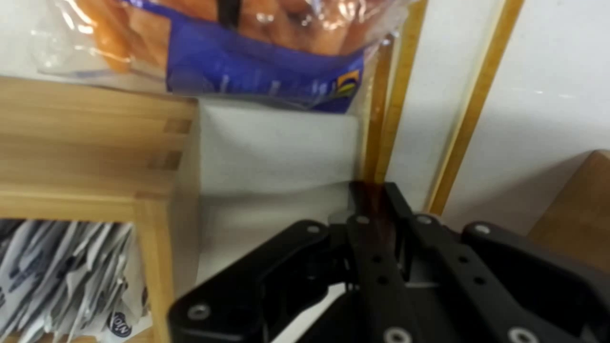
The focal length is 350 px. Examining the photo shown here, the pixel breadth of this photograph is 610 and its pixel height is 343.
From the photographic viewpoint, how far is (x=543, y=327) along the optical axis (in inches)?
2.83

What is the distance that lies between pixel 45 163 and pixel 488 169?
0.18 meters

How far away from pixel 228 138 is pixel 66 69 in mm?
59

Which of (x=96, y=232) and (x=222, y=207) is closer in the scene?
(x=96, y=232)

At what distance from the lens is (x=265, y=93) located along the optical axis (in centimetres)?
10.8

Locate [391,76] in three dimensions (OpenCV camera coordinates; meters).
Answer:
(0.033, -0.038, 0.137)

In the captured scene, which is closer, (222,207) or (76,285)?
(76,285)

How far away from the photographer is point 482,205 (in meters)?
0.19

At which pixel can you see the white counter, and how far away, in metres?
(281, 152), 0.154 metres

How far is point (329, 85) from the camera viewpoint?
115 millimetres

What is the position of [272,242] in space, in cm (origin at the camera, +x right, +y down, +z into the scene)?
(-1.1, 2.3, 11.3)

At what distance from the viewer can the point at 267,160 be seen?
155mm

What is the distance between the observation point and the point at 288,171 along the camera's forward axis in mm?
160

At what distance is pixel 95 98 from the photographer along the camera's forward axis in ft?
0.39

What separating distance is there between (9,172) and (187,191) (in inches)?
1.83

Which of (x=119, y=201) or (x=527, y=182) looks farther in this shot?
(x=527, y=182)

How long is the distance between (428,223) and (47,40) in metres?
0.14

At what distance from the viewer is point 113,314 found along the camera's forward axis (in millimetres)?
132
